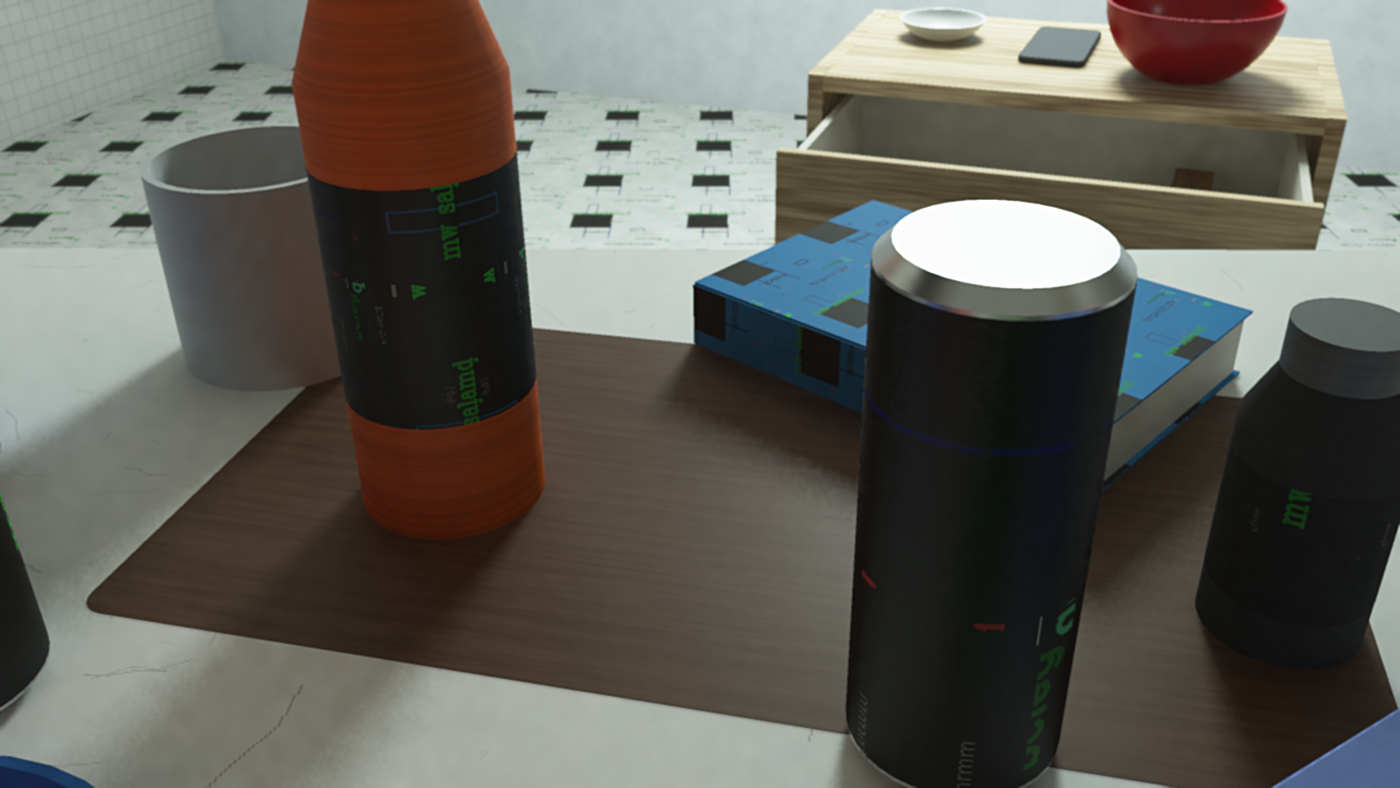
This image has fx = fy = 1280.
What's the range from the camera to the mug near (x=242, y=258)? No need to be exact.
458 mm

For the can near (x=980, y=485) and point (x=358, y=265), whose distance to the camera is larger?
Point (x=358, y=265)

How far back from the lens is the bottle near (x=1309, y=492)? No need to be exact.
318 mm

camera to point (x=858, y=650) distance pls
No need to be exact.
302 mm

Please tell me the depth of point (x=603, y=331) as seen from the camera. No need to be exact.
526 mm

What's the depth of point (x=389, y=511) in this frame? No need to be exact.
400 mm

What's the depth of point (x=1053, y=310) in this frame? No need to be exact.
238 mm

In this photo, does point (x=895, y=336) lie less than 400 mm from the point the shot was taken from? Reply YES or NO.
YES

